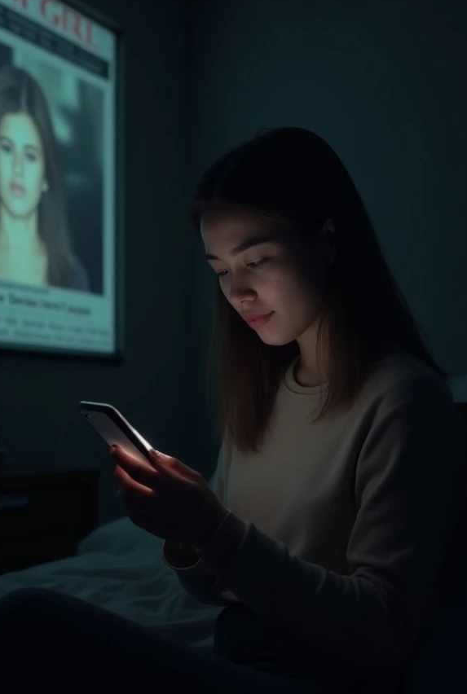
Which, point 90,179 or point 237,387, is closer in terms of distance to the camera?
point 237,387

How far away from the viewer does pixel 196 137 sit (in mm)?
3590

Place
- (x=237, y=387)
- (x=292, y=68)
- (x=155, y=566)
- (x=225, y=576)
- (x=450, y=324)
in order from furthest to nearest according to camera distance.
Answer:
(x=292, y=68)
(x=450, y=324)
(x=155, y=566)
(x=237, y=387)
(x=225, y=576)

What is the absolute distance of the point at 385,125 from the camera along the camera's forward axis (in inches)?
113

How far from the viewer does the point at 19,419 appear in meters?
2.65

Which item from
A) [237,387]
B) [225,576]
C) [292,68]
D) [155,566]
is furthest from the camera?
[292,68]

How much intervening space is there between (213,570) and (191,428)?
266cm

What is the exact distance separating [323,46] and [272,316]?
2.50 metres

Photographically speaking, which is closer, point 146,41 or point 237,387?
point 237,387

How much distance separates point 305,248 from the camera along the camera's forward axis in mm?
914

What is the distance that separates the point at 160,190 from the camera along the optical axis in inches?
136

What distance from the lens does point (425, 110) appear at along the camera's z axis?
2767 millimetres

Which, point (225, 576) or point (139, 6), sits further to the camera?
point (139, 6)

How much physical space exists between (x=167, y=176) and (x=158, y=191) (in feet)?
0.36

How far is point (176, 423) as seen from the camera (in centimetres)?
348

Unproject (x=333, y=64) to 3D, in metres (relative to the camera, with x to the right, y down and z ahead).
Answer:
(0.44, -1.23, 3.04)

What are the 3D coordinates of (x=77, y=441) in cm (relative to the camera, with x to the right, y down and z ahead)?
(-66, 40, 290)

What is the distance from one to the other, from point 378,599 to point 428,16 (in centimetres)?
268

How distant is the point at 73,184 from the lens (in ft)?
9.60

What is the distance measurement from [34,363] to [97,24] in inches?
62.2

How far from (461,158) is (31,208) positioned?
1675 mm

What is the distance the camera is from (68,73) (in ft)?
9.62

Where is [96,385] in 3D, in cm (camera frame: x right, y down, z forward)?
(-60, 17, 301)
